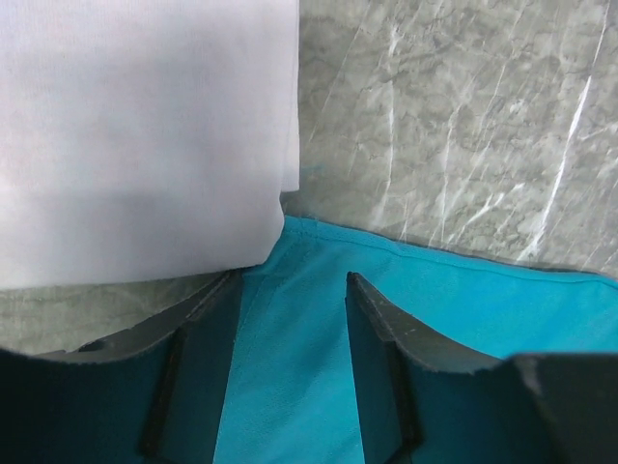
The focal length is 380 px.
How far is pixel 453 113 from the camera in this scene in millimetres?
171

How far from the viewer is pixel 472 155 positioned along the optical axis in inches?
7.28

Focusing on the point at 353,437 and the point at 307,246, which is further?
the point at 353,437

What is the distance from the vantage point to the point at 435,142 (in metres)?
0.17

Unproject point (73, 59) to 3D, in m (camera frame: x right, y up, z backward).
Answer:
(-0.058, 0.043, -0.092)

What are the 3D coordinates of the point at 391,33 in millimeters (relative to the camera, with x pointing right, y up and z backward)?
(33, 78, -146)

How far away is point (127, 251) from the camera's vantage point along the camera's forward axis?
0.381ft

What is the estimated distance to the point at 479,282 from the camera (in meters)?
0.22

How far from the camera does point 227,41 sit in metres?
0.10

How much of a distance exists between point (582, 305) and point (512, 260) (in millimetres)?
90

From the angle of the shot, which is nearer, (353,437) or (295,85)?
(295,85)

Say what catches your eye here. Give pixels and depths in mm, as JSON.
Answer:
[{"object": "white t-shirt", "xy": [145, 135], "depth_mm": 105}]

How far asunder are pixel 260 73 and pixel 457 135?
107 millimetres

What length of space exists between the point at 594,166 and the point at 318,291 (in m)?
0.19

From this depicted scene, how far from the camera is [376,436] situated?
0.277ft

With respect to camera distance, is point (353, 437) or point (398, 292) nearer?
point (398, 292)

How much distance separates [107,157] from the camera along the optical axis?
0.10 meters

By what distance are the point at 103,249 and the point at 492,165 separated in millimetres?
180
